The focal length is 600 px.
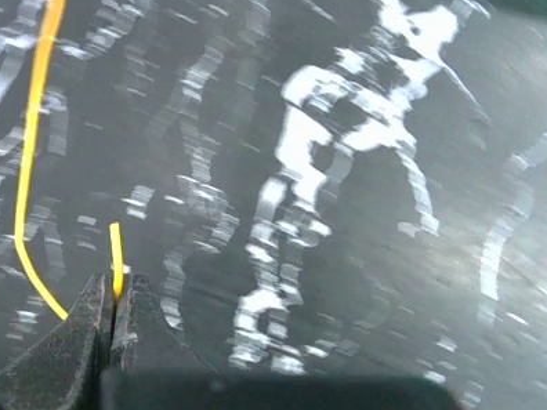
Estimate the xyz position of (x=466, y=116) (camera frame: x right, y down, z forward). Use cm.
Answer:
(7.5, -3.5, 26.1)

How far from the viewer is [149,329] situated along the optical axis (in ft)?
0.336

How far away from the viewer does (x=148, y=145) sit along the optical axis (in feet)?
0.991

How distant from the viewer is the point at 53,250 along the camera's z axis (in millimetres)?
303

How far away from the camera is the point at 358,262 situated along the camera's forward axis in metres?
0.258

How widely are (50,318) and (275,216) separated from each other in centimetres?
12.8

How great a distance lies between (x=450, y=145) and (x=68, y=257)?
18.7 centimetres

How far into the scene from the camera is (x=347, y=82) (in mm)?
280

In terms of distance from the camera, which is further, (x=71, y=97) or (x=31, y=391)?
(x=71, y=97)

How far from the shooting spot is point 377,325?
0.819ft

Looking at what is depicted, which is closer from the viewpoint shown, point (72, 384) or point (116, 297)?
point (72, 384)

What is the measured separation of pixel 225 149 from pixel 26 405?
22.6cm

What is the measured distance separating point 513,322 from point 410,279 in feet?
0.123

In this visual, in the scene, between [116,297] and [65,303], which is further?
[65,303]

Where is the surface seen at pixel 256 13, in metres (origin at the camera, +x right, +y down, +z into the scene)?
(-0.010, -0.095, 0.303)

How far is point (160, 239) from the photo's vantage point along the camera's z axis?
0.939 feet

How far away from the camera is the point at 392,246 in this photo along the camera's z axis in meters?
0.256
